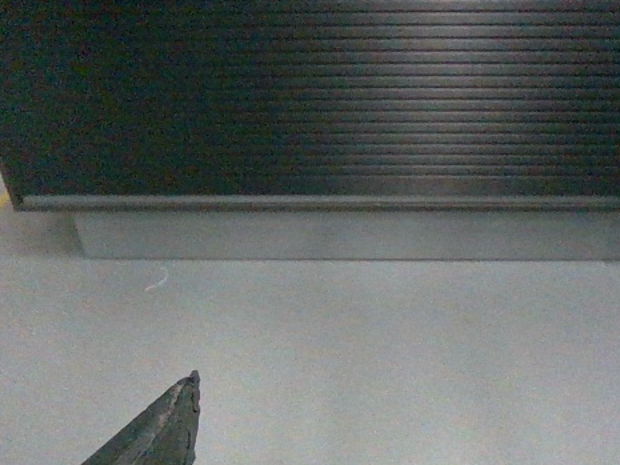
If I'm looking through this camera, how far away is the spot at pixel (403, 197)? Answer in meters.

1.107 m

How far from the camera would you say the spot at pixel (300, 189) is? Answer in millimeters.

1129 mm

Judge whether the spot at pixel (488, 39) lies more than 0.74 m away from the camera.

Yes

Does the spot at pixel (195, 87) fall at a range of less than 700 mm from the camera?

No

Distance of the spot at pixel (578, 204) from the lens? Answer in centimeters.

106.1 cm

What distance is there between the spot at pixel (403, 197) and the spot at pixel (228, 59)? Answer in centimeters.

42.8 cm

